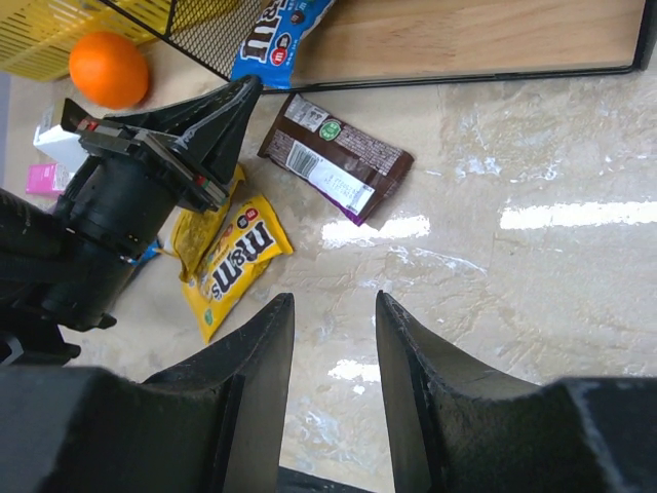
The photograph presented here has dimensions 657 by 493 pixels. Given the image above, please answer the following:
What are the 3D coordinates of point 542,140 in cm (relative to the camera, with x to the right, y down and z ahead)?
(12.7, -6.9, 24.7)

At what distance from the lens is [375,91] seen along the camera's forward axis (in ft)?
1.013

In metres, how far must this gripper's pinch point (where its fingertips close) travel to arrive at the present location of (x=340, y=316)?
0.165

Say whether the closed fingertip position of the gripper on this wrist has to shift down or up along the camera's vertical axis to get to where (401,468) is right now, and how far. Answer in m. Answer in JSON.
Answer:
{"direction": "down", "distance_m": 0.031}

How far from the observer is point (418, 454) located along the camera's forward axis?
0.235 feet

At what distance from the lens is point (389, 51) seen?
0.942 feet

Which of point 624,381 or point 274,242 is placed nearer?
point 624,381

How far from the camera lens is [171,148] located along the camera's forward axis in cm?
25.5

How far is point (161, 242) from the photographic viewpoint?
42.6 centimetres

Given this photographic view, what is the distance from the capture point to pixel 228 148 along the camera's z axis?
0.289 meters

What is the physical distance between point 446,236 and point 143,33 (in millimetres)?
395

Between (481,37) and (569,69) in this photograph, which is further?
(481,37)

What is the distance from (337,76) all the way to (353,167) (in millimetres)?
75

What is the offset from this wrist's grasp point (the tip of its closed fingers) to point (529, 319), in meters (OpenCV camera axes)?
(0.119, 0.023, 0.095)

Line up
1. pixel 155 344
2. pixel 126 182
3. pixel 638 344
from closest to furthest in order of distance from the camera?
pixel 638 344 < pixel 126 182 < pixel 155 344

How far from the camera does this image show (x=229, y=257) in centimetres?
35.2

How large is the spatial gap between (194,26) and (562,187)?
0.387 metres

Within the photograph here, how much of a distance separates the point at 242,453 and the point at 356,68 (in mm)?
289

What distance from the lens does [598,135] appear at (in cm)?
23.2

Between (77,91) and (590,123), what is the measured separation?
60.2 centimetres

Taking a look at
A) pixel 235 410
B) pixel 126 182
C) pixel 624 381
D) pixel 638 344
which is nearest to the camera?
pixel 624 381

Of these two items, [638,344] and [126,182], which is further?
[126,182]

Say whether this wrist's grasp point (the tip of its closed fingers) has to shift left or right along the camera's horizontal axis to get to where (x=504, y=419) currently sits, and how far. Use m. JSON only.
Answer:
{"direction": "right", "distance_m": 0.019}

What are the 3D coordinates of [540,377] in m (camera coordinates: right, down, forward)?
(0.122, 0.075, 0.239)

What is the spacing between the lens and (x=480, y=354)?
257mm

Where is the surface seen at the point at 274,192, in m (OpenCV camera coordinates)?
(-0.054, -0.052, 0.352)

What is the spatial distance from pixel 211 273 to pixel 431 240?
19.8 cm
